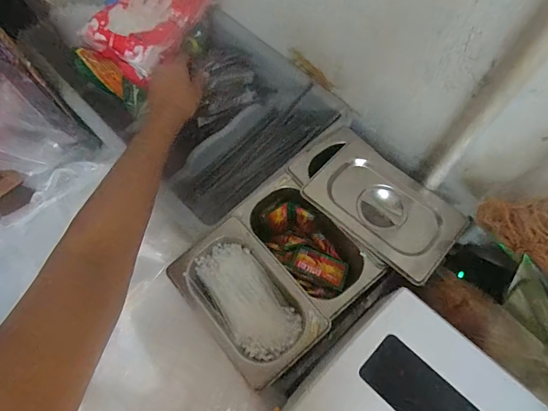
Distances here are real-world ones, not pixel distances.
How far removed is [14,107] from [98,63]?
0.137m

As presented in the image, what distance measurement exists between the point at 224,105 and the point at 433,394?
1.495 ft

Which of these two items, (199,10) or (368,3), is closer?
(368,3)

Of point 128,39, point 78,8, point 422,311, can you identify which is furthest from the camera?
point 78,8

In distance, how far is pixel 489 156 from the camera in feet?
1.423

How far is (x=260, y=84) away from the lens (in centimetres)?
59.6

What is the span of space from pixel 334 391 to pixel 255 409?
16.7 centimetres

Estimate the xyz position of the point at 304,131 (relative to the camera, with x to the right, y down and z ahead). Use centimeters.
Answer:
(4.5, -11.1, 58.1)

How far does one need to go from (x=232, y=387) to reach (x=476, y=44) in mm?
457

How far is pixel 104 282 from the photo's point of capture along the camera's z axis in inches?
12.50

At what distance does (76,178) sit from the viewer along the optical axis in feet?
1.838

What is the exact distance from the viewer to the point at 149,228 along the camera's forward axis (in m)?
0.498

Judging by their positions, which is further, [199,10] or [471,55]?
[199,10]

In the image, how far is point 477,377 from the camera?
13.19 inches

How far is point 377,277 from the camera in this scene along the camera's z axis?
0.442 m

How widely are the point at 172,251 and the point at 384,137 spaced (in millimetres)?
331

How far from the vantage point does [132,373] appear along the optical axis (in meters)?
0.470

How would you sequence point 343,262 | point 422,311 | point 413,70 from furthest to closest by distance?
1. point 343,262
2. point 413,70
3. point 422,311

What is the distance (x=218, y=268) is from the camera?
18.48 inches

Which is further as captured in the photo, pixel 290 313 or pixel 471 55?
pixel 290 313

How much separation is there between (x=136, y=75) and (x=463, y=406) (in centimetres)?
57.1

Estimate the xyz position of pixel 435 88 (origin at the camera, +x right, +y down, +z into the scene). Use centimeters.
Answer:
(17.9, -13.0, 43.2)

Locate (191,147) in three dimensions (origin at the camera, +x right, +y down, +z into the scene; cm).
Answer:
(-12.0, -8.5, 55.8)
